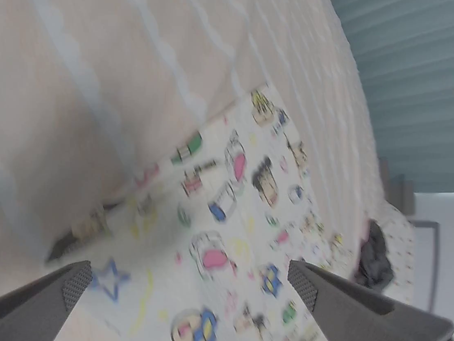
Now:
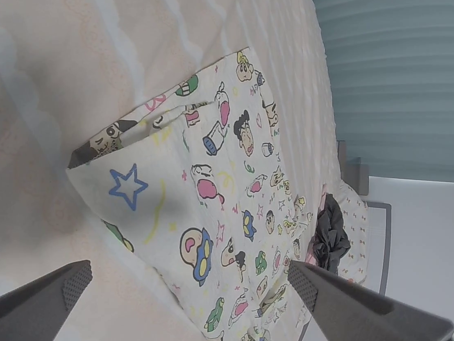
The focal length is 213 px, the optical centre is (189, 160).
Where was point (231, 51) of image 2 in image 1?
[245, 92]
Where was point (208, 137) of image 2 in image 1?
[214, 203]
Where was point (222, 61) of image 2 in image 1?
[233, 107]
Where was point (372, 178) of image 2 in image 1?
[418, 195]
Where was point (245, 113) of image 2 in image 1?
[266, 159]
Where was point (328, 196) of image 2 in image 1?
[371, 223]
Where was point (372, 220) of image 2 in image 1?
[419, 241]
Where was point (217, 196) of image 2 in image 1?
[228, 263]
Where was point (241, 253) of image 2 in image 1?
[259, 315]
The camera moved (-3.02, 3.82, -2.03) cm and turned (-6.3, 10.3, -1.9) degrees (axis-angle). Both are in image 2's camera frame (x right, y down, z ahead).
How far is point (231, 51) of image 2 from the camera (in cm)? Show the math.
Same point in image 1: (245, 92)
Lens distortion: too large to triangulate
Estimated depth ~ 25.5 cm
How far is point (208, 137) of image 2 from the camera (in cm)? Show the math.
Same point in image 1: (214, 203)
Lens distortion: small
Corrected for the turn = (214, 203) rotated by (6.3, -10.3, 1.9) degrees = (174, 179)
Disparity in y = 179 - 137 = 42 px
Pixels from centre = 179 - 160 = 19 px
Depth = (focal length * move down - pixels from centre * move ahead) / disparity = (213 * 3.82 - 19 * (-2.03)) / 42 = (813.66 - (-38.57)) / 42 = 852.23 / 42 = 20.3 cm
